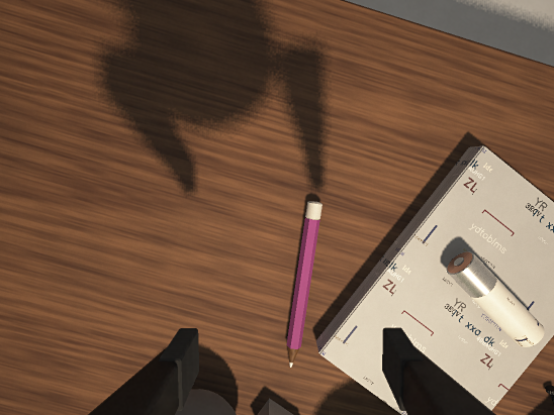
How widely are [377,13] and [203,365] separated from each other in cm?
28.5

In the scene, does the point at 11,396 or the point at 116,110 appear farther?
the point at 11,396

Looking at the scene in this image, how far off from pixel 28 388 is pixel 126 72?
0.243 meters

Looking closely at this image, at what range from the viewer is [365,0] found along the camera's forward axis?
2.880 feet

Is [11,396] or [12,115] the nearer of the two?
[12,115]

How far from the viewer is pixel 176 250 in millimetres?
274

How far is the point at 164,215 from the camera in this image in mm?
271

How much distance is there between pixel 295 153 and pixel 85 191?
0.153 m

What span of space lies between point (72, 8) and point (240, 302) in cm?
23.8

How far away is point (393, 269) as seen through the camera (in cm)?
25.6

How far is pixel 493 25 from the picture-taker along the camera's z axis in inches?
34.81

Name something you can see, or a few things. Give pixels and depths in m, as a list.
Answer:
- pencil [303,279]: 0.266 m
- battery [495,299]: 0.237 m
- book [441,309]: 0.259 m
- bolt [552,393]: 0.279 m

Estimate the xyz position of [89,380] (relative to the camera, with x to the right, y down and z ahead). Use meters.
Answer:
(-0.139, 0.128, 0.284)

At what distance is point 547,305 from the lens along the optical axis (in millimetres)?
259

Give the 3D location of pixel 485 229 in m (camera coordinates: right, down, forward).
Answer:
(0.144, 0.015, 0.253)

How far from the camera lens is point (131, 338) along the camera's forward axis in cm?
28.1

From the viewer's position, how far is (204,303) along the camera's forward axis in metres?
0.278

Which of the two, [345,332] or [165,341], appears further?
[165,341]
